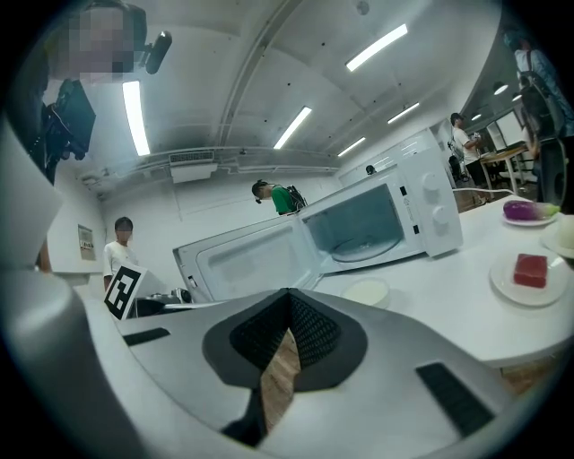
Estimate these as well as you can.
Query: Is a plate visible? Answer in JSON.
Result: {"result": true}
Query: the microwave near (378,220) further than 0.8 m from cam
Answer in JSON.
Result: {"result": false}
